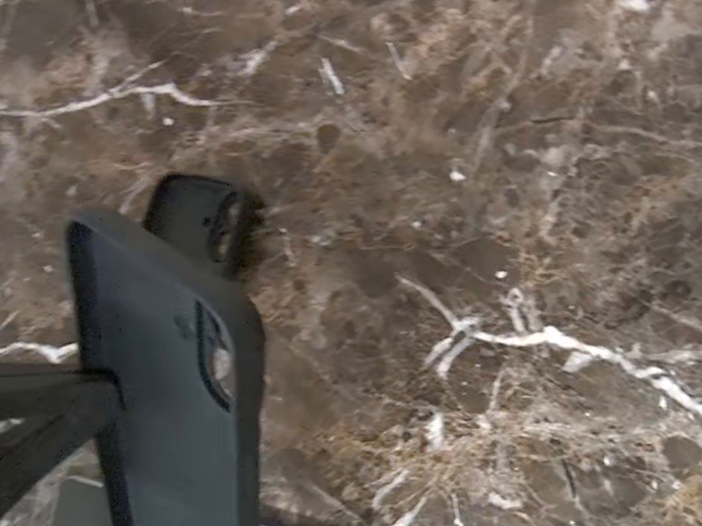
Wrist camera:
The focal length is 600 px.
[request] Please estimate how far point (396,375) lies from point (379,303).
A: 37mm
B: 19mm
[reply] A
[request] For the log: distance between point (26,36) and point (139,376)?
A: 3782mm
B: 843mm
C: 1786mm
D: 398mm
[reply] D
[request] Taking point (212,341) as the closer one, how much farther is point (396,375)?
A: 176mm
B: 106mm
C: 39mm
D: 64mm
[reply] B
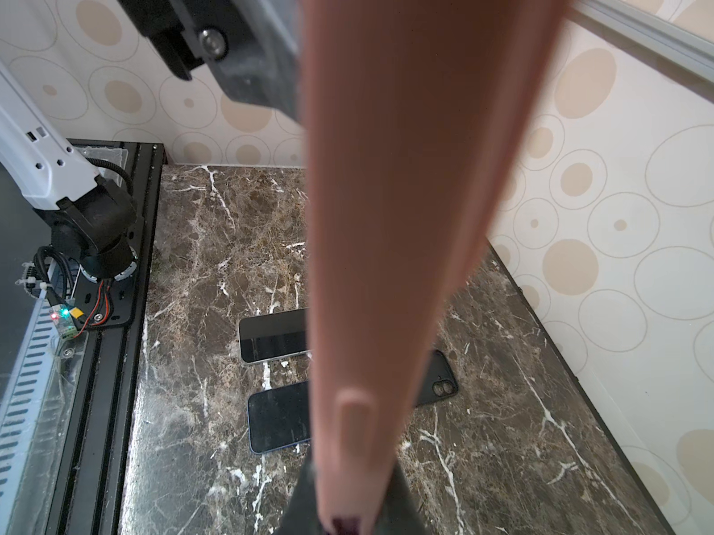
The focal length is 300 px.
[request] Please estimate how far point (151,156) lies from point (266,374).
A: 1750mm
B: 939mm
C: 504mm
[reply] C
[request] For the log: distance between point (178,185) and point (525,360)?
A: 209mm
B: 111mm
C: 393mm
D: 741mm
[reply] D
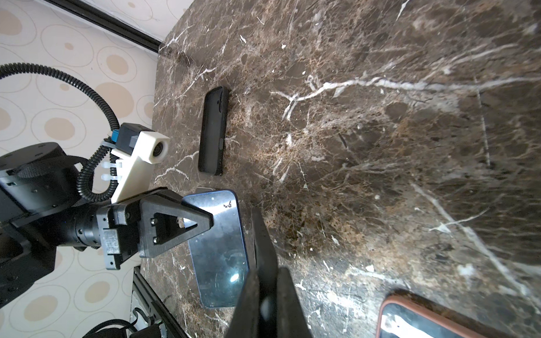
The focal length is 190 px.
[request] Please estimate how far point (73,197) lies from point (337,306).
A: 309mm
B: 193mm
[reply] A
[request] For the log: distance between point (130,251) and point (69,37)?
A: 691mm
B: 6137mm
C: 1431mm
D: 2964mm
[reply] A
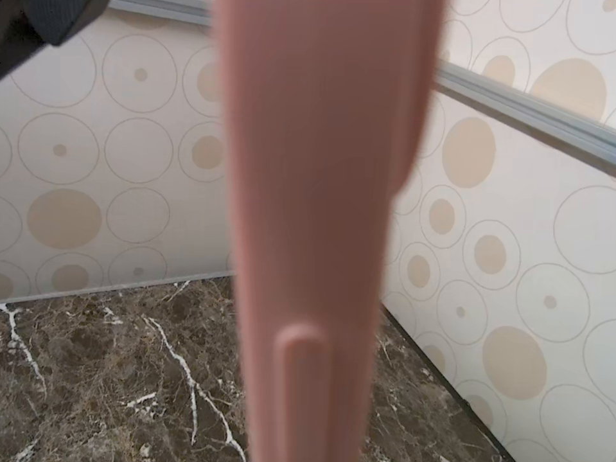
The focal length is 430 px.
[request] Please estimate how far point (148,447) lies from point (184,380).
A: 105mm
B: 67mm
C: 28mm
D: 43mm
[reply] A
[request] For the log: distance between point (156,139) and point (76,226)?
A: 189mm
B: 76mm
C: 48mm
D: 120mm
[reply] A
